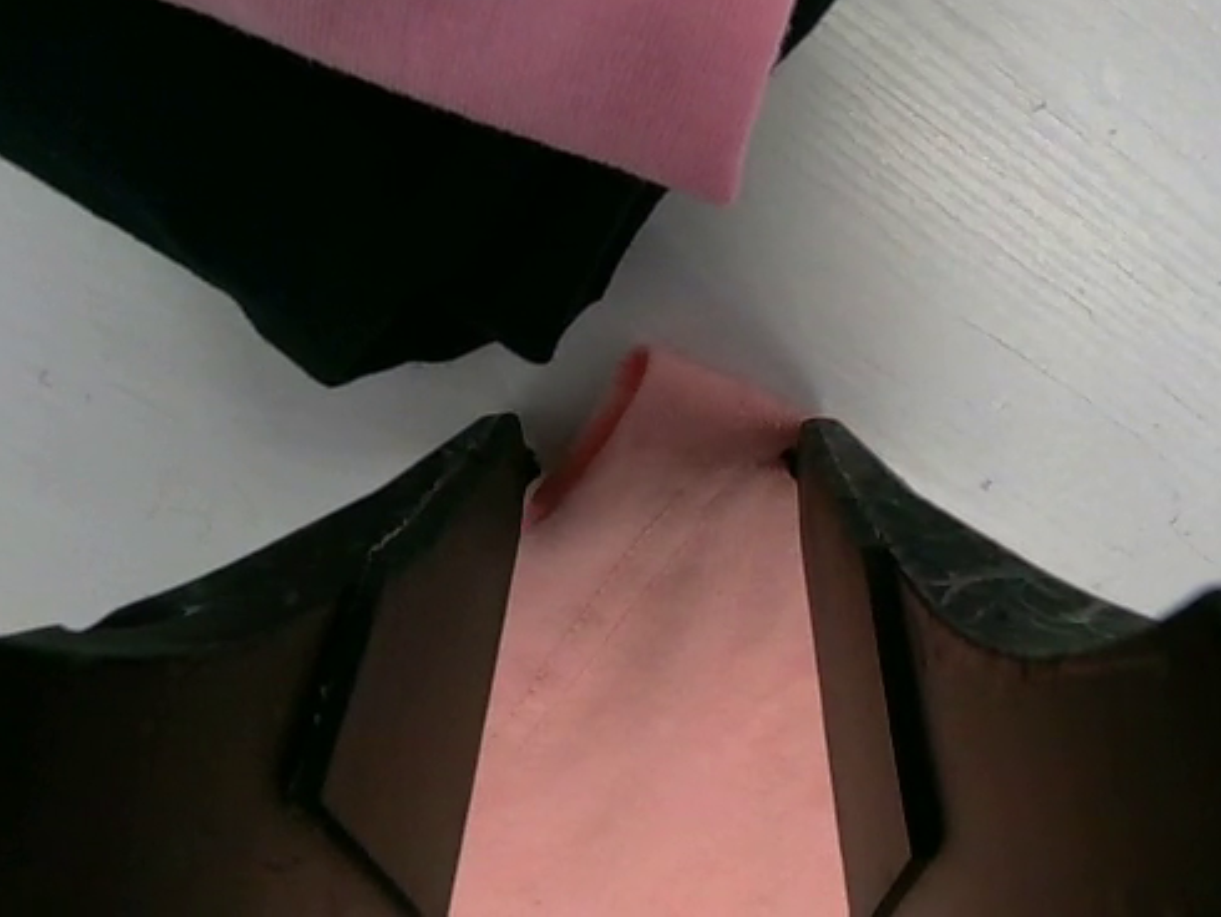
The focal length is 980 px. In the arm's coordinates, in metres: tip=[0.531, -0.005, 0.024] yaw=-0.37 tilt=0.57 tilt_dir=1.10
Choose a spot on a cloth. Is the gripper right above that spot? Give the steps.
Cloth: pixel (651, 768)
Where the gripper would land: (656, 435)
Offset right in the picture ≈ -0.002 m
Offset up in the picture ≈ -0.067 m
Picture right, in the arm's axes = (cos(yaw), sin(yaw)) = (cos(-0.37), sin(-0.37)) = (0.932, -0.362)
Picture up, in the arm's axes = (-sin(yaw), cos(yaw)) = (0.362, 0.932)
Move = offset right × picture right + offset up × picture up = -0.002 × (0.932, -0.362) + (-0.067) × (0.362, 0.932) = (-0.026, -0.062) m
New position = tip + move = (0.531, -0.005) + (-0.026, -0.062) = (0.505, -0.067) m
Length of the move = √((-0.026)² + (-0.062)²) = 0.067 m
Lined up (within 0.02 m)? 0.067 ≥ 0.02, so no
